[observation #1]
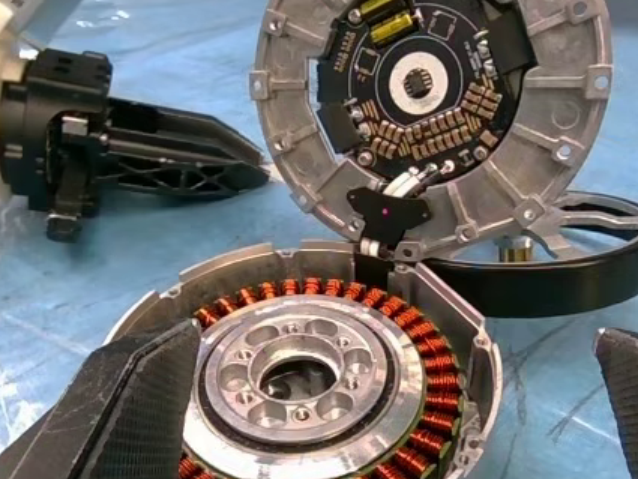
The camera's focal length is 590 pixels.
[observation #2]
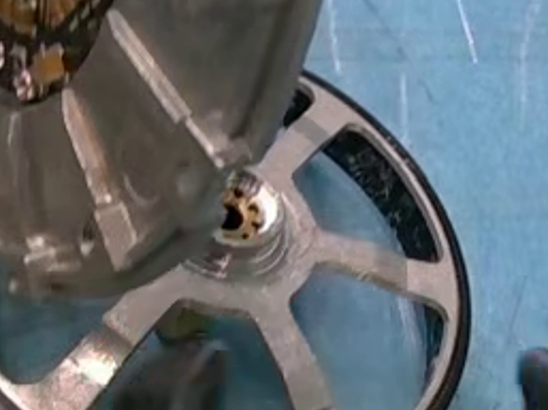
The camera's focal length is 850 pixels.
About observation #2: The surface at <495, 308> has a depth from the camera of 15.8 cm.
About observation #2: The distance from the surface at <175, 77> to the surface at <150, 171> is 0.9 cm.
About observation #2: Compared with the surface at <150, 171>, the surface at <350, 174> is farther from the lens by 7.3 cm.
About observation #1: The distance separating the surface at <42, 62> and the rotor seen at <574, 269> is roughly 19.8 cm.
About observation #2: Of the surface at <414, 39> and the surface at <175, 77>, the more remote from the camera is the surface at <414, 39>.
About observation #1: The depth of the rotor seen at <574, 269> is 15.2 cm.
